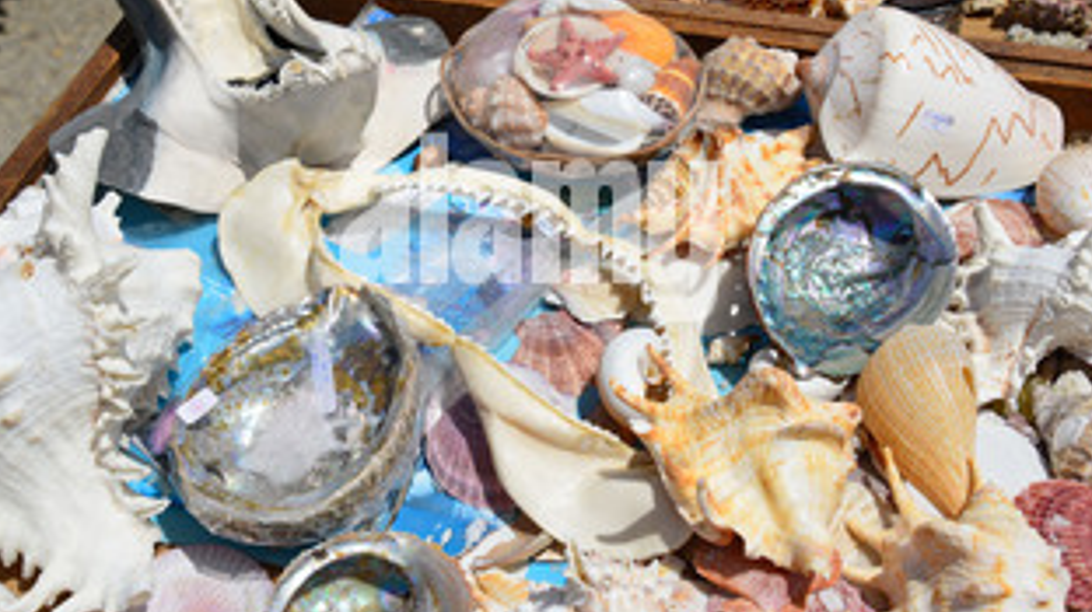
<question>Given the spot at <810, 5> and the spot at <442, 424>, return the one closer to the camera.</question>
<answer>The spot at <442, 424></answer>
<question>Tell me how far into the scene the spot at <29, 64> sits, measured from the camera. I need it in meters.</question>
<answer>Approximately 1.40m</answer>
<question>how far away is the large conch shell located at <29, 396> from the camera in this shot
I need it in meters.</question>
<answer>Approximately 0.78m</answer>
